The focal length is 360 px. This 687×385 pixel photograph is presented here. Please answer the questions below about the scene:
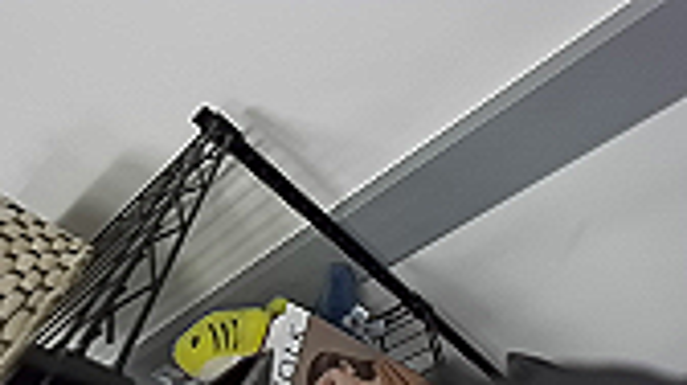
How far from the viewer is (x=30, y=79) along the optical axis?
1.395 ft

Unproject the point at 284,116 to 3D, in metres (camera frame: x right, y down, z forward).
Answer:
(-0.061, -0.098, 0.442)

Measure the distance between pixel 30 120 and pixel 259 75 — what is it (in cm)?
31.4

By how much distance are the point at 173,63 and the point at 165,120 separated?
0.08 metres

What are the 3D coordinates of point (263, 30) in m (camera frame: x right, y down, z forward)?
(-0.075, -0.177, 0.382)

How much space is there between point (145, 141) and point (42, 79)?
0.13 m

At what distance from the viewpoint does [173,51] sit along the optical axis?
399 mm

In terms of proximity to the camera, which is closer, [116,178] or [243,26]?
[243,26]

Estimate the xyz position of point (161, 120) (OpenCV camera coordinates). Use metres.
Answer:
(-0.218, -0.095, 0.451)

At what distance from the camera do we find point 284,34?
0.39 m

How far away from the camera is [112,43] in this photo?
1.298 ft

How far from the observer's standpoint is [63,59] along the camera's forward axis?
409 mm

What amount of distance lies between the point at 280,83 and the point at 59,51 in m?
0.25

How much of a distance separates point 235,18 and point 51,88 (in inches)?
9.92

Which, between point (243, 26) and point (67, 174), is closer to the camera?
point (243, 26)

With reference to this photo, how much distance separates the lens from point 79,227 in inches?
22.28

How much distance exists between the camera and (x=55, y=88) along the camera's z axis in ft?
1.41

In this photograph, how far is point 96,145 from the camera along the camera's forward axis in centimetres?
47.8

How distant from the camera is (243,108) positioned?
17.24 inches

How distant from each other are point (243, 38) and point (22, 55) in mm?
261
